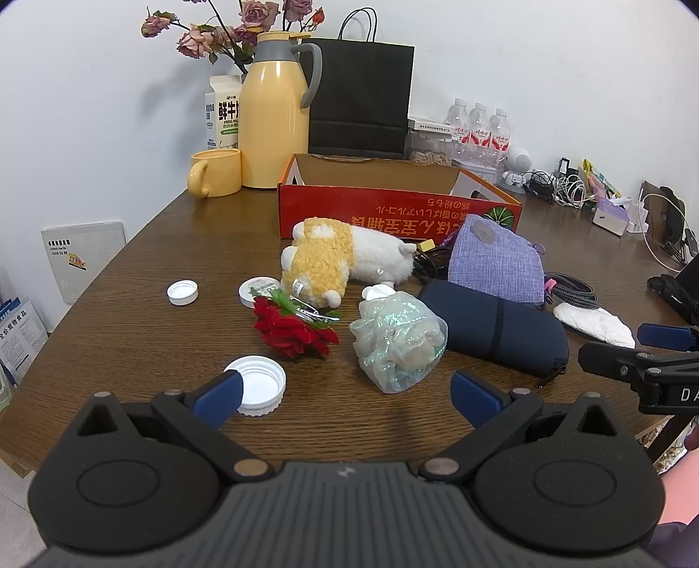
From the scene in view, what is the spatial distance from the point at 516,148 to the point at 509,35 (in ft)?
1.145

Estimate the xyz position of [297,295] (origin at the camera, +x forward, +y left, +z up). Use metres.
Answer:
(0.254, 0.040, -0.002)

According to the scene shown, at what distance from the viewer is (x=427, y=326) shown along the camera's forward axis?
0.653 feet

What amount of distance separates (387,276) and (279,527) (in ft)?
0.904

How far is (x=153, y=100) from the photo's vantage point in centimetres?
65.7

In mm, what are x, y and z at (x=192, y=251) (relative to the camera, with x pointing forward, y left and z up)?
(365, 189, 50)

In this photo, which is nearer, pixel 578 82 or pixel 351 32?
pixel 351 32

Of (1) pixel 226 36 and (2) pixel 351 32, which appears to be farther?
(2) pixel 351 32

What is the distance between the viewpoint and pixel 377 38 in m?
0.640

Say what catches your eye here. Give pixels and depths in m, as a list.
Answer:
- yellow thermos (273, 109): 0.506 m
- yellow-white plush toy (341, 262): 0.273 m
- iridescent crumpled bag (400, 341): 0.193 m
- white lid (260, 385): 0.193 m
- red open cardboard box (393, 210): 0.387 m

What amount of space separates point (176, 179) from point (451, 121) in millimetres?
770

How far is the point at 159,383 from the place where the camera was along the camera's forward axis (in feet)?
0.649

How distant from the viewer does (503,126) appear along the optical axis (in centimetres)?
74.2

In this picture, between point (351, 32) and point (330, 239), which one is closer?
point (330, 239)

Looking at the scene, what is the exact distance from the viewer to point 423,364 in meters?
0.205

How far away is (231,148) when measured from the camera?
61.0 cm

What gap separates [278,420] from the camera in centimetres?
18.9

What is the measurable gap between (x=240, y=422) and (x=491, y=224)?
0.343 metres
